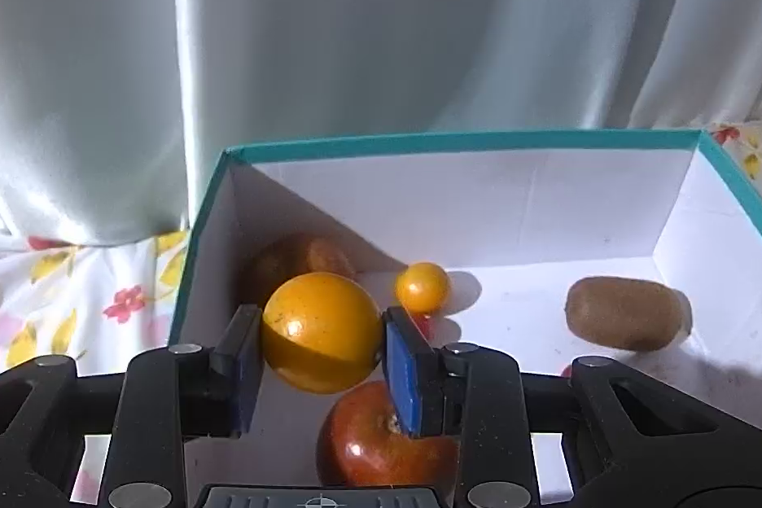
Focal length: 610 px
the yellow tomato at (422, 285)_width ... 3.2 centimeters
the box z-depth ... 35.8 centimeters
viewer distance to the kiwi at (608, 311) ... 32.0 centimeters
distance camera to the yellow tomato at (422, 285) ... 34.9 centimeters
